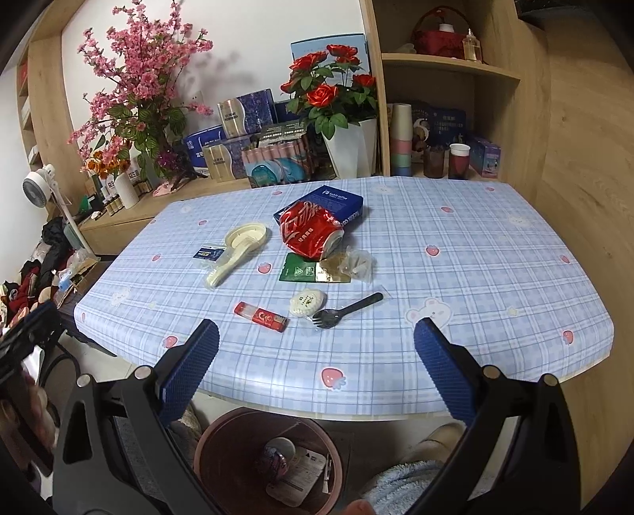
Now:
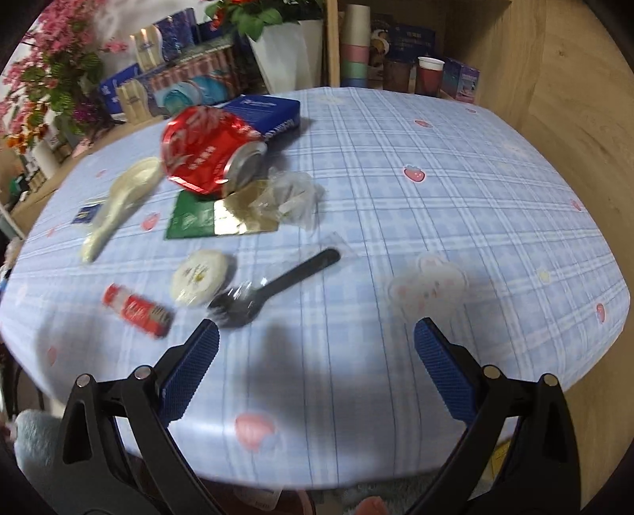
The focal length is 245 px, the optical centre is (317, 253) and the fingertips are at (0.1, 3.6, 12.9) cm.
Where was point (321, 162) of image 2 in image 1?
[376, 242]
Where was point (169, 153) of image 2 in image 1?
[286, 230]
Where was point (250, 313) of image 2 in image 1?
[335, 321]
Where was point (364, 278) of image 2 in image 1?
[394, 308]
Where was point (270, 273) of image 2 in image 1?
[346, 303]
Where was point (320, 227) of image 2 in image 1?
[373, 281]
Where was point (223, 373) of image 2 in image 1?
[318, 348]
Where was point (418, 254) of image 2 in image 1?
[425, 298]
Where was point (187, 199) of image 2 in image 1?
[295, 258]
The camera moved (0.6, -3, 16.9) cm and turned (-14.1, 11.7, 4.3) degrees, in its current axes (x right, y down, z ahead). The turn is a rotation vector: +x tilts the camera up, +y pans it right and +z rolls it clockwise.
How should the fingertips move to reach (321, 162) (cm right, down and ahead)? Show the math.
In image 1: (376, 242)
Lens distortion: too large to triangulate
Estimated depth ≈ 26.1 cm
Right of the camera ≈ 0.5 cm
Down from the camera ≈ -10.3 cm
Offset = (right, down, depth) - fingertips = (0.5, -10.3, 26.1) - (0.1, 3.6, 12.9) = (0.4, -13.9, 13.2) cm
Is that point where the fingertips would close? no
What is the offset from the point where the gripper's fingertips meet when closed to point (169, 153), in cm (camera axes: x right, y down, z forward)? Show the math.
In image 1: (286, 230)
Lens distortion: too large to triangulate
Estimated depth ≈ 18.6 cm
Right of the camera ≈ -14.0 cm
Down from the camera ≈ -9.5 cm
Offset = (right, down, depth) - fingertips = (-14.0, -9.5, 18.6) - (0.1, 3.6, 12.9) = (-14.1, -13.1, 5.7) cm
Is that point where the fingertips would close? no
